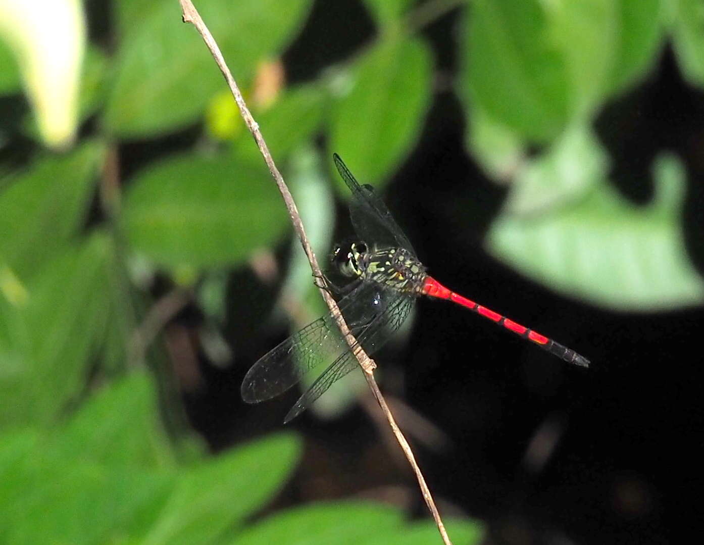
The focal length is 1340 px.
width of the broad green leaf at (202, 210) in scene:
0.02 m.
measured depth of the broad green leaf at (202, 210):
0.22 m.
